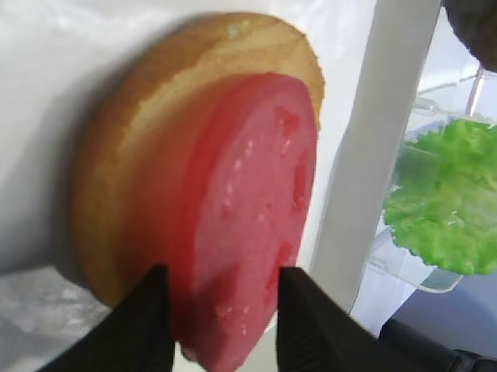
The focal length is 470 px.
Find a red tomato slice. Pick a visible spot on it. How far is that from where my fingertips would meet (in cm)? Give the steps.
Where the fingertips would meet: pixel (230, 300), depth ≈ 12.1 cm
Red tomato slice: pixel (248, 179), depth ≈ 11.6 cm
Forward = object depth - fingertip depth = 11.6 - 12.1 = -0.5 cm
Right of the fingertips ≈ 0.4 cm
Down from the fingertips ≈ -3.1 cm
Distance = √(forward² + right² + down²) = √((-0.5)² + 0.4² + (-3.1)²) = 3.2 cm
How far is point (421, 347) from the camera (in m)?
0.460
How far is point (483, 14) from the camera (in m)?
0.226
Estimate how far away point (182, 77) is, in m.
0.107
